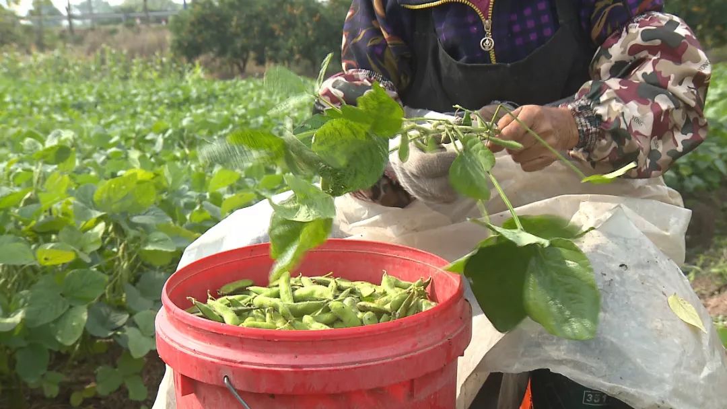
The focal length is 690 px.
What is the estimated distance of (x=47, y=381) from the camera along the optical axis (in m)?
1.80

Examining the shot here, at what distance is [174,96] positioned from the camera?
7969mm

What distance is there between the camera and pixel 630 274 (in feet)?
3.83

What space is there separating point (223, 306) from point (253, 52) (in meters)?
25.5

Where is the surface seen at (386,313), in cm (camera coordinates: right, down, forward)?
(3, 16, 102)

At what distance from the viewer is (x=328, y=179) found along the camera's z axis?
86 centimetres

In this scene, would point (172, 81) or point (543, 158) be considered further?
point (172, 81)

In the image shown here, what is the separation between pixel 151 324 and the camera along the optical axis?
1.71 metres

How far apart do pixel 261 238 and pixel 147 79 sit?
11.6m

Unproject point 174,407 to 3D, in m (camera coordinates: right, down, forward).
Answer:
(-0.34, 0.36, 1.22)

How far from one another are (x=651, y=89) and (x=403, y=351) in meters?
0.77

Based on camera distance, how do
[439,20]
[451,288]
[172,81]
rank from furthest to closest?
[172,81] → [439,20] → [451,288]

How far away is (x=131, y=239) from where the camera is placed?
6.25ft

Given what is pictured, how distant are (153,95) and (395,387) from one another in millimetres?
7669

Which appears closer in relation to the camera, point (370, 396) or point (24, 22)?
point (370, 396)

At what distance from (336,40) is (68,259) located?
2299 centimetres

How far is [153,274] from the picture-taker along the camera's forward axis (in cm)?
190

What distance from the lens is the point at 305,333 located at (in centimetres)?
81

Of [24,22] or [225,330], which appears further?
[24,22]

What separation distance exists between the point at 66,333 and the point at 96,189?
1.44ft

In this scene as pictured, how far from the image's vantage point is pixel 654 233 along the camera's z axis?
4.25 feet

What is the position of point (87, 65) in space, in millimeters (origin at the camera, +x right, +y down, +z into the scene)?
(-6036, -3037, 15000)

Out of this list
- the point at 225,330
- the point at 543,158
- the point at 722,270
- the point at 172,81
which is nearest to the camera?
the point at 225,330
